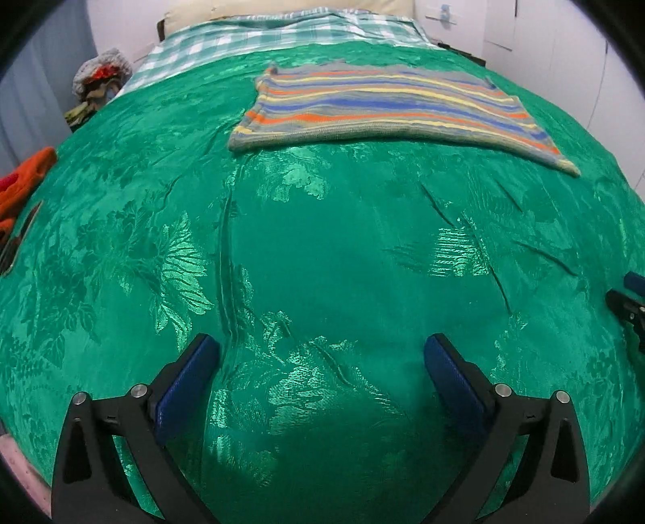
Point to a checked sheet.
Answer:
[282, 36]

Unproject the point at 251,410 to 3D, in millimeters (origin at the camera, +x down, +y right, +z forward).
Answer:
(51, -24, 75)

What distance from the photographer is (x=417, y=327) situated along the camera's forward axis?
89 mm

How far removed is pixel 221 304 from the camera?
0.322ft

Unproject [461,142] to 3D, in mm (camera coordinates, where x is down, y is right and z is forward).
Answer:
(-99, 115, 158)

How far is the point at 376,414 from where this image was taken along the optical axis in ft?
0.239

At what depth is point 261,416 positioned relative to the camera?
0.074m

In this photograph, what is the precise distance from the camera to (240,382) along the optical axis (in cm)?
8.1

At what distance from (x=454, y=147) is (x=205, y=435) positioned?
231 millimetres

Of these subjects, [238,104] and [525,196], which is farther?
[238,104]

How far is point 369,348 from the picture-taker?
3.39 inches

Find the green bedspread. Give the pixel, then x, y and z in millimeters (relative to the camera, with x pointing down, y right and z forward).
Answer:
(322,250), at (-7, 2, 108)

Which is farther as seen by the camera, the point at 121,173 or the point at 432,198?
the point at 121,173

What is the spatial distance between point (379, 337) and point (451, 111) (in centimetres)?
23.5

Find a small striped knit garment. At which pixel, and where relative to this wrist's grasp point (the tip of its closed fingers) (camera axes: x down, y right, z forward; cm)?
(386, 108), offset (-17.2, 6.0, 4.9)

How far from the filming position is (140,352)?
8.5 cm

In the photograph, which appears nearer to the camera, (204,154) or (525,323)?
(525,323)

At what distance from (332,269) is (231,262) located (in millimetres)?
46

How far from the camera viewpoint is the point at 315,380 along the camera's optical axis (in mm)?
81

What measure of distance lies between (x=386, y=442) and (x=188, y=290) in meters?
0.103
